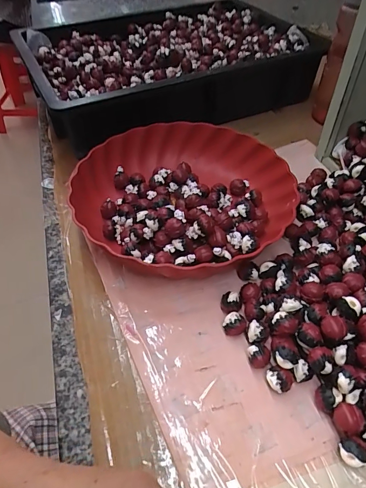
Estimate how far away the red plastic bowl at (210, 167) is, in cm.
41.3
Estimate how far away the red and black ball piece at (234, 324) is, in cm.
32.1
